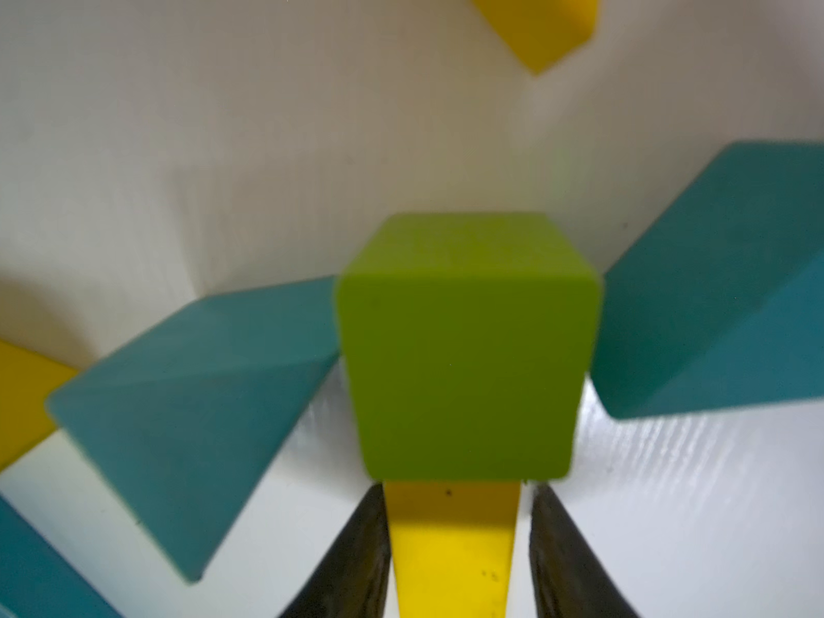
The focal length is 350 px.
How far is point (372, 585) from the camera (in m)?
0.077
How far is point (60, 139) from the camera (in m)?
0.058
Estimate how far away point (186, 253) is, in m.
0.066
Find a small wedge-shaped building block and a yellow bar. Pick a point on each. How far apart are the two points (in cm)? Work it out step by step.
Small wedge-shaped building block: pixel (183, 413), depth: about 4.6 cm
Yellow bar: pixel (450, 522), depth: about 7.5 cm
Offset in the image plane: about 4.6 cm
Depth offset = 7.5 - 4.6 = 2.9 cm
Total distance = sqrt(offset in the image plane^2 + depth offset^2) = sqrt(4.6^2 + 2.9^2) = 5.4 cm
